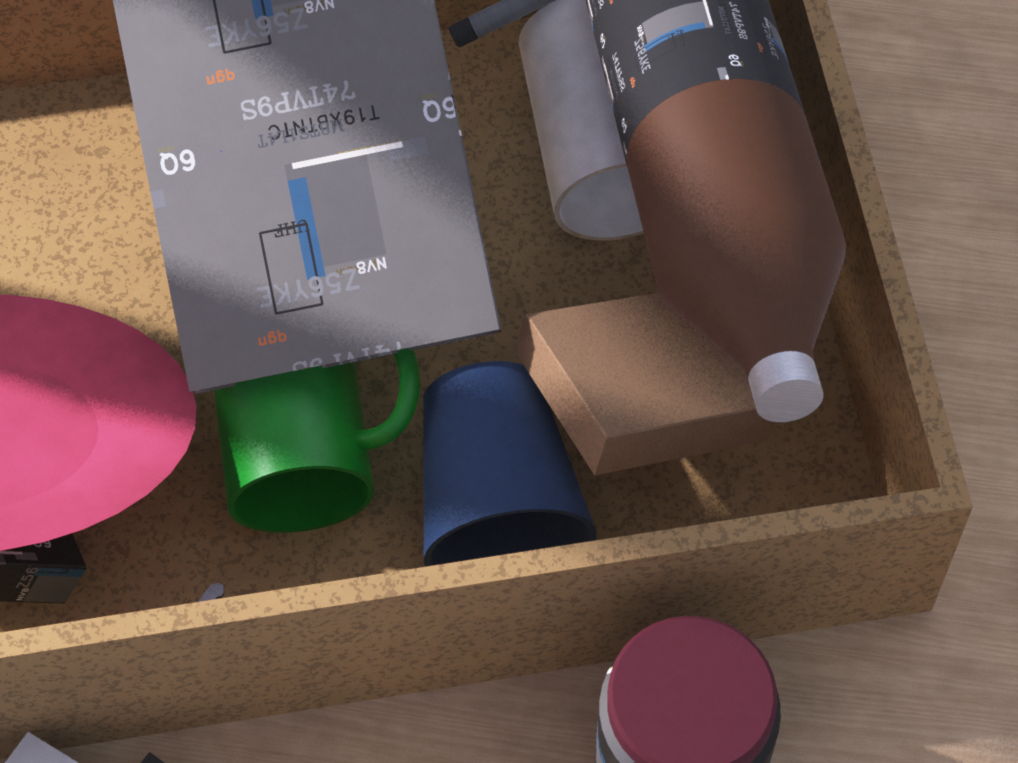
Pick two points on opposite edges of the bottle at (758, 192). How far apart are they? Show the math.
Real size ≈ 8.5 cm
Opposite edges: (641, 222), (823, 176)
Apparent size = √((823 − 641)² + (222 − 176)²) = 188 px
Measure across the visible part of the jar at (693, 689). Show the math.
Real size ≈ 7.6 cm
Opposite edges: (601, 689), (776, 689)
Apparent size = 776 − 601 = 175 px
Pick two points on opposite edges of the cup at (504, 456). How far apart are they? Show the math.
Real size ≈ 6.8 cm
Opposite edges: (423, 469), (564, 447)
Apparent size = √((564 − 423)² + (469 − 447)²) = 143 px
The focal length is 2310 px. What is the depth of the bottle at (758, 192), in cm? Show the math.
Distance = focal length × real size ÷ apparent size = 2310 × 8.5 ÷ 188 = 104.4 cm
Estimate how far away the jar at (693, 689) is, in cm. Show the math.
Distance = focal length × real size ÷ apparent size = 2310 × 7.6 ÷ 175 = 100.3 cm
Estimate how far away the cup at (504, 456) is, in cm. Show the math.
Distance = focal length × real size ÷ apparent size = 2310 × 6.8 ÷ 143 = 109.8 cm
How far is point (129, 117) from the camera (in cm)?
127.6
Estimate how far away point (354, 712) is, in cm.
111.4
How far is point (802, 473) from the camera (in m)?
1.169
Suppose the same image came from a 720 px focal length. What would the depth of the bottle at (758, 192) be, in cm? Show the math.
Distance = focal length × real size ÷ apparent size = 720 × 8.5 ÷ 188 = 32.6 cm
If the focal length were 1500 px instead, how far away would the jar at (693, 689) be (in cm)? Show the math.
Distance = focal length × real size ÷ apparent size = 1500 × 7.6 ÷ 175 = 65.1 cm
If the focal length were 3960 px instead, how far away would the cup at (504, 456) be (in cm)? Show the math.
Distance = focal length × real size ÷ apparent size = 3960 × 6.8 ÷ 143 = 188.3 cm
